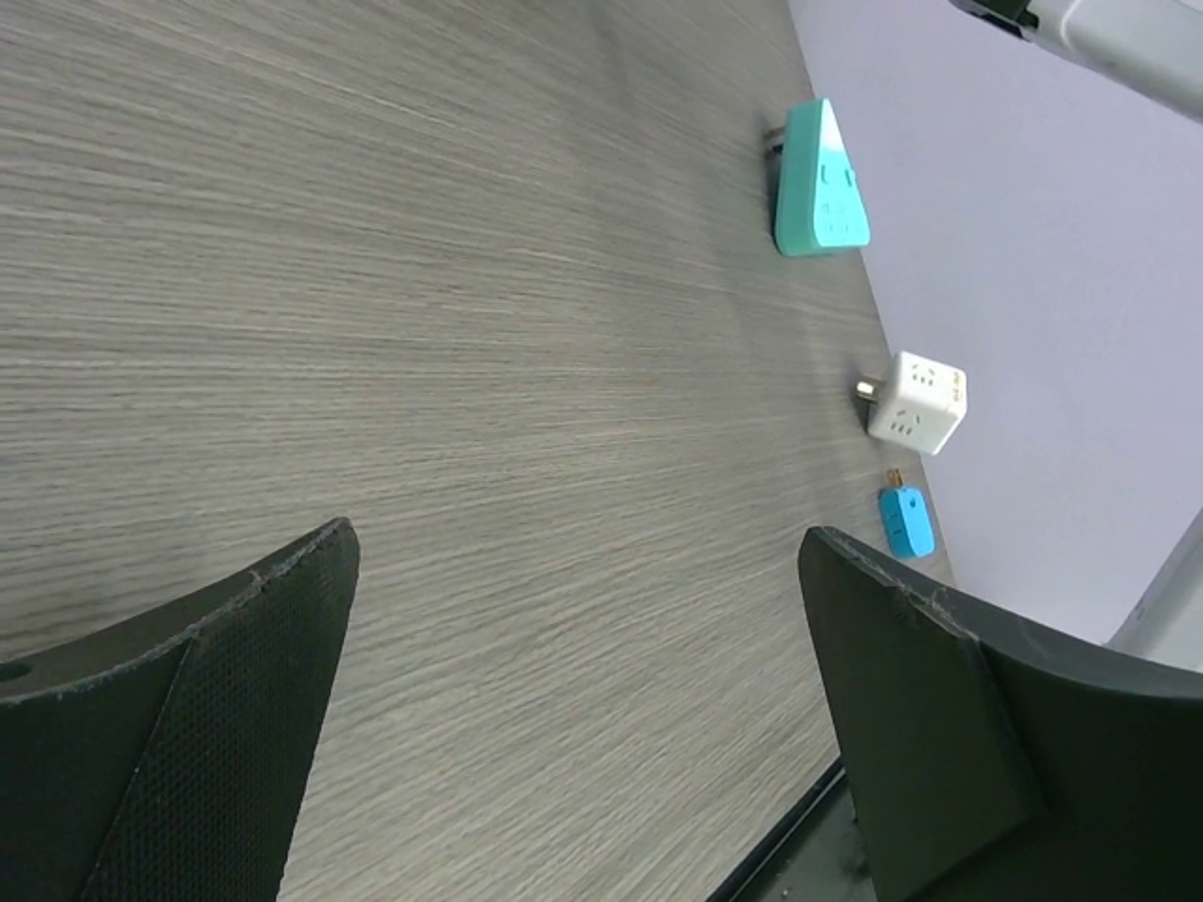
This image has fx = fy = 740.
The white cube socket is approximately 3 inches in width.
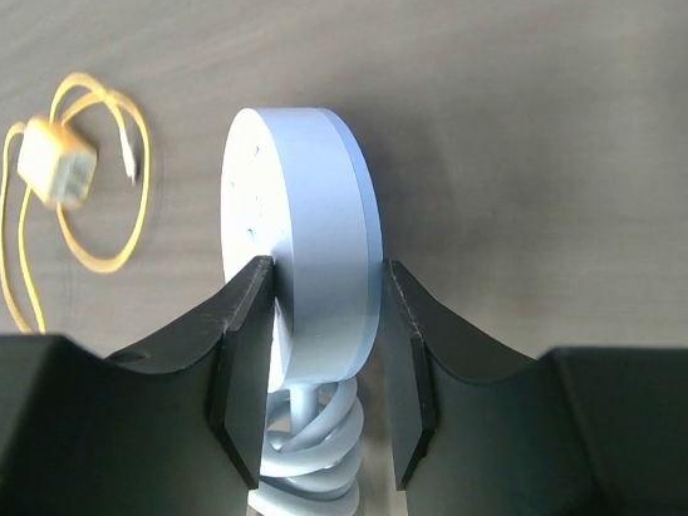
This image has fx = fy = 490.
The yellow plug at (55, 158) is approximately 2 inches in width.
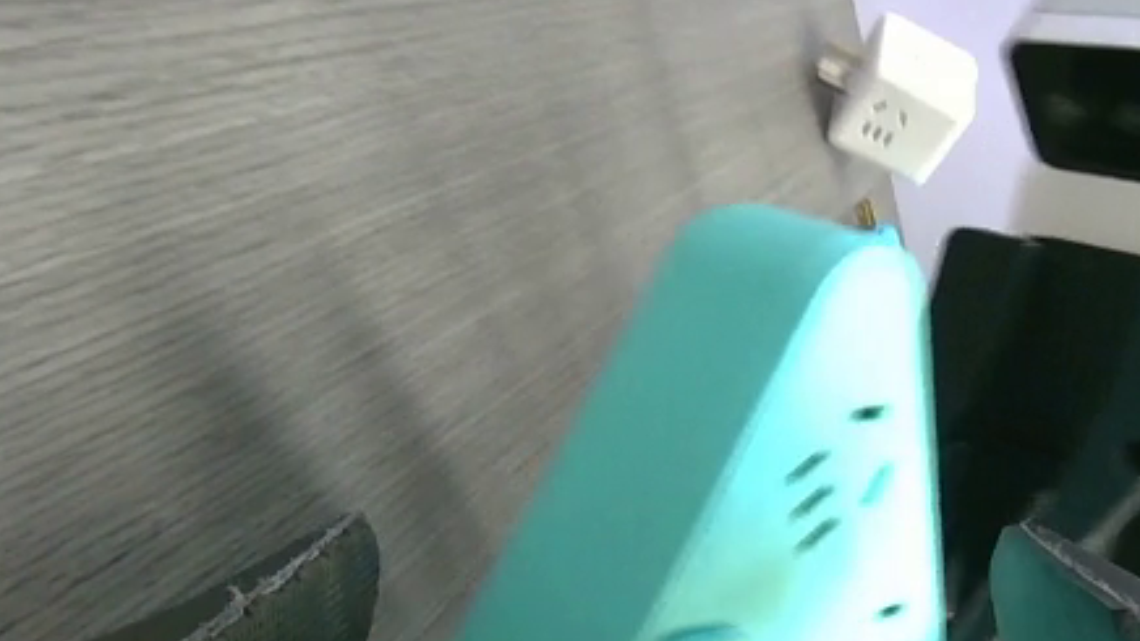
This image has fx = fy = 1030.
The plug at (905, 105) is approximately 3 inches in width.
